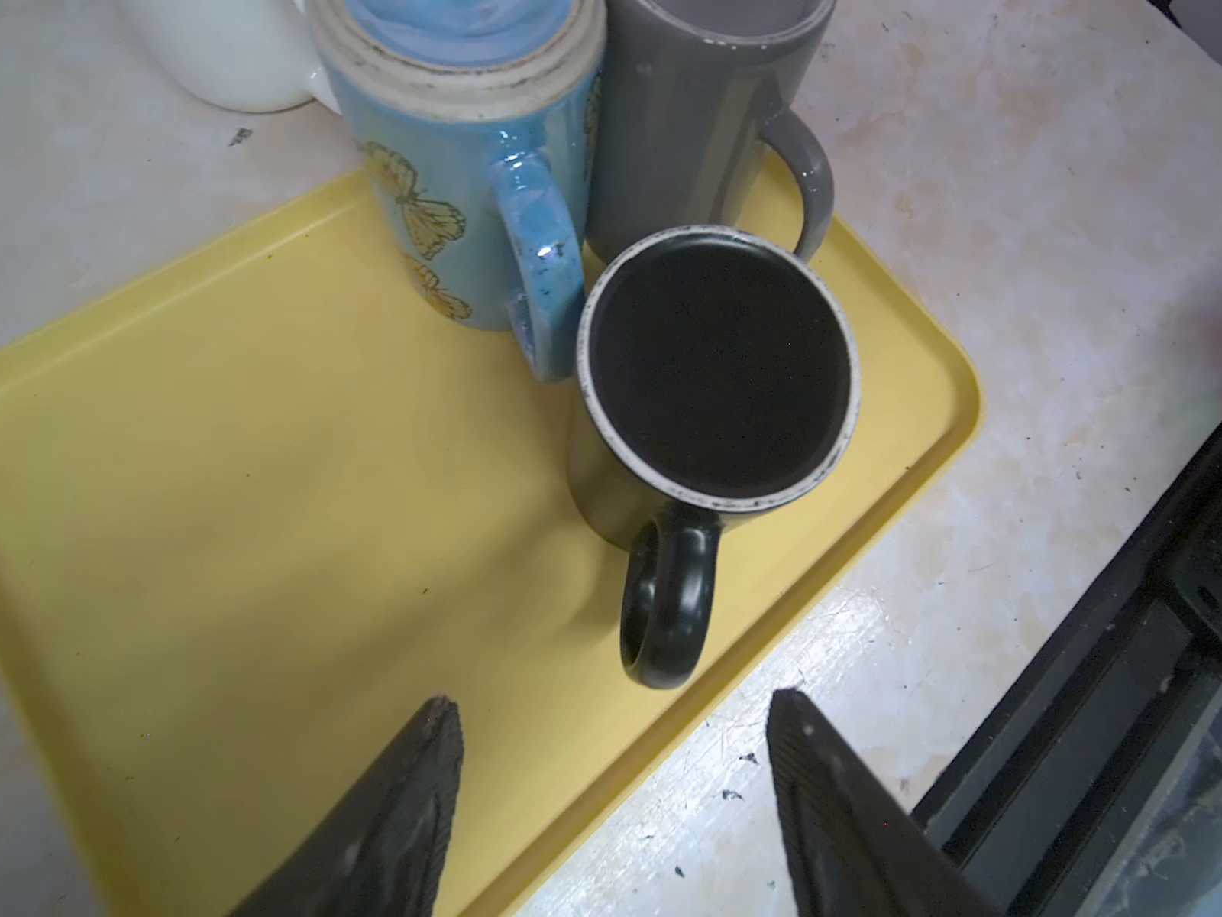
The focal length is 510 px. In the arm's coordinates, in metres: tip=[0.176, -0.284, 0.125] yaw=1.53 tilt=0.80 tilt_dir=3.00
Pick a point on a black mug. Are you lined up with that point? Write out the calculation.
Black mug: at (717, 364)
Where the gripper would land if lowered straight down: (575, 677)
Offset right in the picture ≈ 0.034 m
Offset up in the picture ≈ 0.081 m
Picture right, in the arm's axes = (cos(yaw), sin(yaw)) = (cos(1.53), sin(1.53)) = (0.041, 0.999)
Picture up, in the arm's axes = (-sin(yaw), cos(yaw)) = (-0.999, 0.041)
Move = offset right × picture right + offset up × picture up = 0.034 × (0.041, 0.999) + 0.081 × (-0.999, 0.041) = (-0.080, 0.037) m
Target = tip + move = (0.176, -0.284) + (-0.080, 0.037) = (0.096, -0.247) m
Distance to move = √((-0.080)² + 0.037²) = 0.088 m
Lined up (within 0.02 m)? 0.088 ≥ 0.02, so no
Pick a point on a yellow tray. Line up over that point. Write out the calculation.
Yellow tray: at (186, 476)
Where the gripper would land if lowered straight down: (575, 677)
Offset right in the picture ≈ -0.156 m
Offset up in the picture ≈ 0.072 m
Picture right, in the arm's axes = (cos(yaw), sin(yaw)) = (cos(1.53), sin(1.53)) = (0.041, 0.999)
Picture up, in the arm's axes = (-sin(yaw), cos(yaw)) = (-0.999, 0.041)
Move = offset right × picture right + offset up × picture up = -0.156 × (0.041, 0.999) + 0.072 × (-0.999, 0.041) = (-0.078, -0.153) m
Target = tip + move = (0.176, -0.284) + (-0.078, -0.153) = (0.098, -0.437) m
Distance to move = √((-0.078)² + (-0.153)²) = 0.172 m
Lined up already (within 0.02 m)? 0.172 ≥ 0.02, so no
